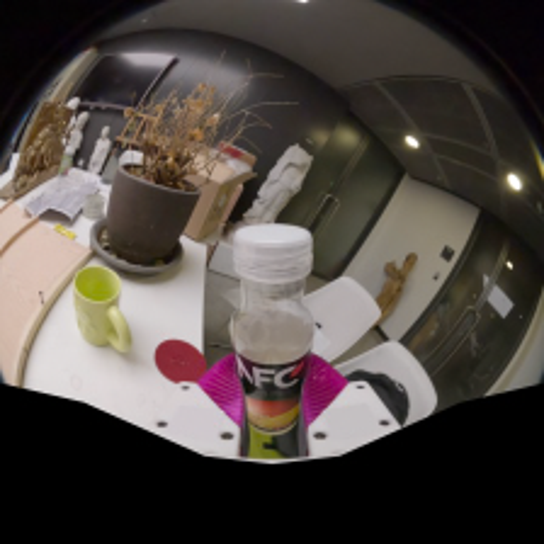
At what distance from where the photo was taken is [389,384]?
568 mm

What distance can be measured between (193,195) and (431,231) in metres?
3.557

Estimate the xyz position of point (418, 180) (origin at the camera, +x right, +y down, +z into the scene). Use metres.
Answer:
(2.718, -1.680, 2.981)

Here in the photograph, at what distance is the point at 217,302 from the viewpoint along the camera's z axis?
178.9 cm

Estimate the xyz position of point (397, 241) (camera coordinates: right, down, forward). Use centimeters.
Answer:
(211.4, -50.0, 316.7)

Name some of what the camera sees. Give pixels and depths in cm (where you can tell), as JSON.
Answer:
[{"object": "clear plastic bottle", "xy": [273, 341]}, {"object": "white table", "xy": [49, 353]}, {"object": "pale yellow-green cup", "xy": [100, 307], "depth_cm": 19.4}, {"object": "colourful label", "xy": [270, 384], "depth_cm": 10.3}, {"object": "dark round pot", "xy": [149, 214], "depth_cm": 35.5}]

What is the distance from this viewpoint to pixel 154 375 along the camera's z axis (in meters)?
0.250

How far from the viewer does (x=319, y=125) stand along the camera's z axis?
7.291 feet

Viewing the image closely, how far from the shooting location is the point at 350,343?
918 millimetres

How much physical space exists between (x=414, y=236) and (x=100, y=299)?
3.770 metres

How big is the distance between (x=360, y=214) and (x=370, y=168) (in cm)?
83.6

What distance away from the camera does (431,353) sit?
90.93 inches

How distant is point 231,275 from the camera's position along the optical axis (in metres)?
2.198

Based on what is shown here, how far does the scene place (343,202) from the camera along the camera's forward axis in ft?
10.257

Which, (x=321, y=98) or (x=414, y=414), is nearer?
(x=414, y=414)

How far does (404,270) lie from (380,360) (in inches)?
95.93

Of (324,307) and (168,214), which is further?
(324,307)

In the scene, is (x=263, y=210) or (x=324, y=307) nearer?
(x=324, y=307)
